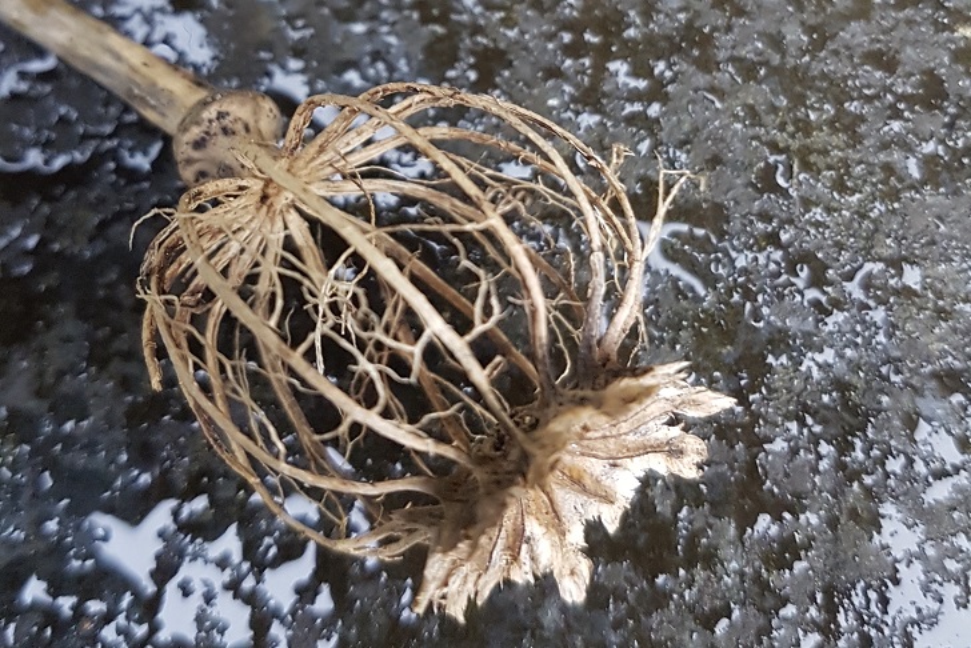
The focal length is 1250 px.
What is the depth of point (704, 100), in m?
0.111
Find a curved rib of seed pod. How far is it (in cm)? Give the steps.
Location: (484, 207)
Edges: (340, 95), (551, 394)
Size in pixels = sqrt((551 - 340)^2 + (394 - 95)^2) = 366 px
True size ≈ 2.3 cm
Distance = focal length * true size / size in pixels = 1250 * 2.3 / 366 = 7.9 cm
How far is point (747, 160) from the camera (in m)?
0.110
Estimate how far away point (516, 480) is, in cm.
7.8
